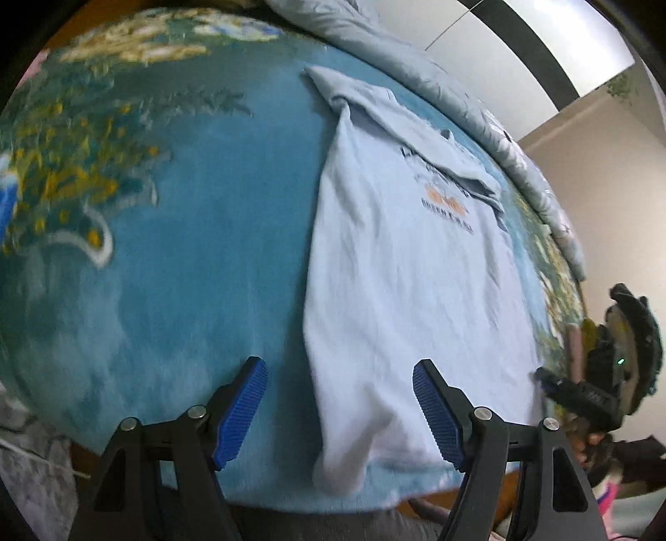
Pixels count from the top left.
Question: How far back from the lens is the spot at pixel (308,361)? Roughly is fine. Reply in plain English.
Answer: It's about 0.13 m away.

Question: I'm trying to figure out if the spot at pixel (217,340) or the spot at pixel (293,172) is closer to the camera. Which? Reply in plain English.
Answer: The spot at pixel (217,340) sits closer.

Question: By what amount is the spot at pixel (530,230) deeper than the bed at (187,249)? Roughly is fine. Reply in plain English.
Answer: It's 0.38 m deeper.

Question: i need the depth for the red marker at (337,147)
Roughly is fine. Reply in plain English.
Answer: I don't see a red marker.

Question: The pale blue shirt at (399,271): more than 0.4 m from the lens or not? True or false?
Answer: False

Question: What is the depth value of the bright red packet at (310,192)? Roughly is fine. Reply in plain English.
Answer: I don't see any bright red packet in this image.

